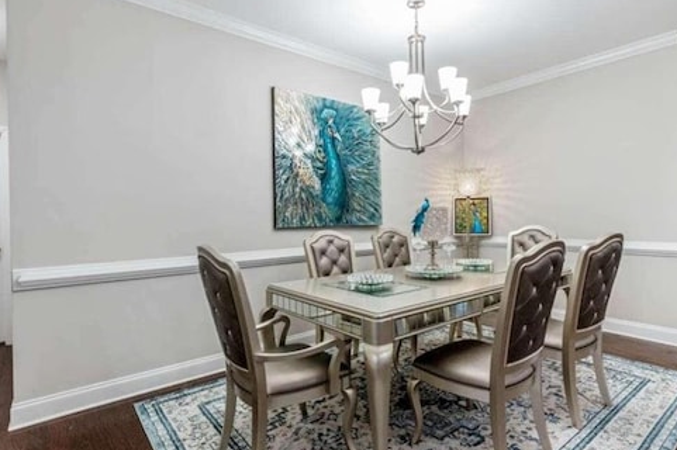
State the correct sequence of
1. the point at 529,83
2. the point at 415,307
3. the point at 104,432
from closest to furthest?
the point at 415,307 < the point at 104,432 < the point at 529,83

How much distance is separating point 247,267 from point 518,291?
2216 millimetres

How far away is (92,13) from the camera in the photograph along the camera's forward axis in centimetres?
263

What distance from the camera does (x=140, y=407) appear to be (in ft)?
8.45

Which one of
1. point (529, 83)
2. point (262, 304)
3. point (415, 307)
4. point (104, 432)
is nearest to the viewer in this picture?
point (415, 307)

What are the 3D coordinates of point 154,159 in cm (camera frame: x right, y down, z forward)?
(-126, -46, 285)

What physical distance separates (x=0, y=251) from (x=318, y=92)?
333 cm

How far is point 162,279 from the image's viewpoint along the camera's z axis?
2.89 metres

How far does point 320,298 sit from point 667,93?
350 centimetres

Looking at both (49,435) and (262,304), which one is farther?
(262,304)

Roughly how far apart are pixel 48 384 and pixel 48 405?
0.39 ft

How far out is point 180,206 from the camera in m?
2.96

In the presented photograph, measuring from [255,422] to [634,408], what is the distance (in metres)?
2.17

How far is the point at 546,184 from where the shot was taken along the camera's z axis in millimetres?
4116

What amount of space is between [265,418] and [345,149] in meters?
2.59

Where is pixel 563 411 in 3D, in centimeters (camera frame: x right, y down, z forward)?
(133, 109, 224)

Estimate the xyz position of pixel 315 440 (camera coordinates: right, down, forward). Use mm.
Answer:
(-107, 1112, 2076)

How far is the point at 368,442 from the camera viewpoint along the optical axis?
6.71ft

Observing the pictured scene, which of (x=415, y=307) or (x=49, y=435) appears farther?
(x=49, y=435)

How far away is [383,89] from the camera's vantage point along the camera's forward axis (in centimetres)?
421

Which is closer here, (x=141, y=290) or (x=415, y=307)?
(x=415, y=307)

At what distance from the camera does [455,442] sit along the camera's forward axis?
199 cm

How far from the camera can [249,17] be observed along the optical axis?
3070 millimetres
